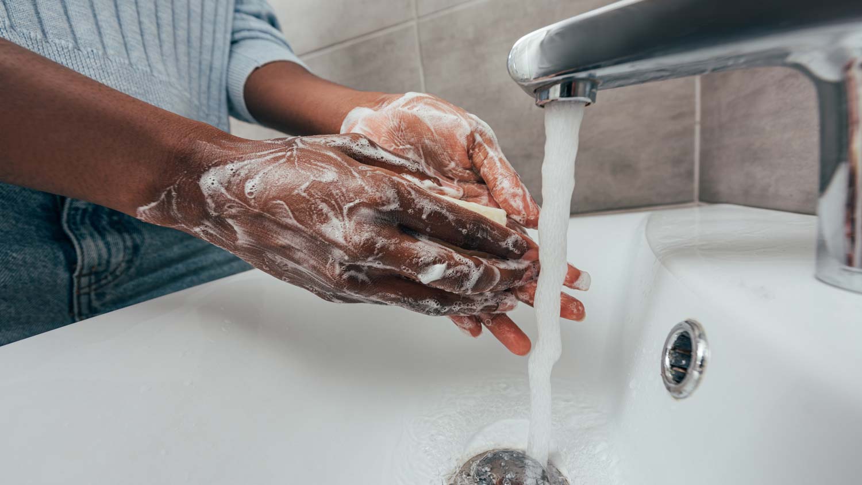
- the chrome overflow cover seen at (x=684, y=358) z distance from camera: 18.6 cm
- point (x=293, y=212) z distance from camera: 19.8 cm
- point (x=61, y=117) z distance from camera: 20.3 cm
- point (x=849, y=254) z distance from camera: 16.3 cm
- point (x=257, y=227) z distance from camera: 20.6 cm
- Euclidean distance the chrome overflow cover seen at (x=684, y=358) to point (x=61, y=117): 25.8 cm
